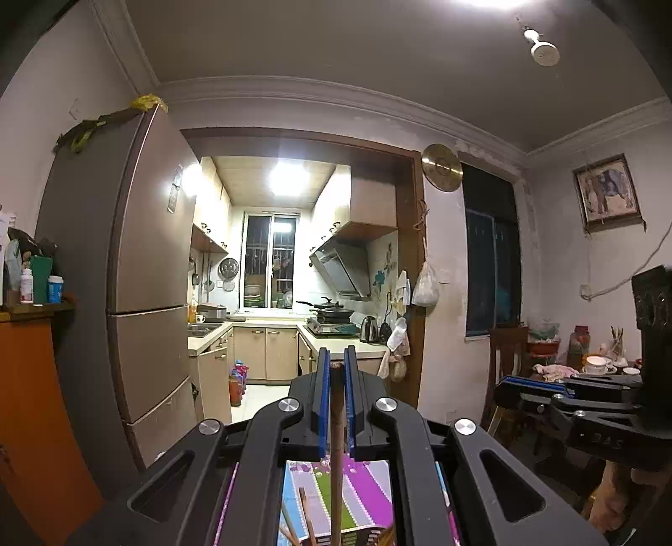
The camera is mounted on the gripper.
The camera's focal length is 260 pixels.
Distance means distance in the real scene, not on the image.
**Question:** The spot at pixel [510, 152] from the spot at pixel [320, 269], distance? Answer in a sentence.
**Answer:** The segment joining the spot at pixel [510, 152] and the spot at pixel [320, 269] has a length of 8.6 ft.

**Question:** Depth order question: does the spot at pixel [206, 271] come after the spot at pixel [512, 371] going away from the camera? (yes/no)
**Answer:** yes

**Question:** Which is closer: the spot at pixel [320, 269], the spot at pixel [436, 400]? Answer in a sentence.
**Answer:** Weighing the spot at pixel [320, 269] against the spot at pixel [436, 400] for camera distance, the nearer is the spot at pixel [436, 400].

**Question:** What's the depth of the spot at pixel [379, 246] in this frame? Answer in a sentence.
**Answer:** The spot at pixel [379, 246] lies at roughly 7.1 ft from the camera.

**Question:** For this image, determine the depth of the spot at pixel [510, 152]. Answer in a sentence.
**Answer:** Relative to the camera, the spot at pixel [510, 152] sits at a depth of 5.7 ft.

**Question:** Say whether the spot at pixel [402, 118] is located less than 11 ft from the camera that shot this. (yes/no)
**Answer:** yes

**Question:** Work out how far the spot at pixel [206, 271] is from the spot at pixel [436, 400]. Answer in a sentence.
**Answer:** The actual distance between the spot at pixel [206, 271] and the spot at pixel [436, 400] is close to 10.0 ft.

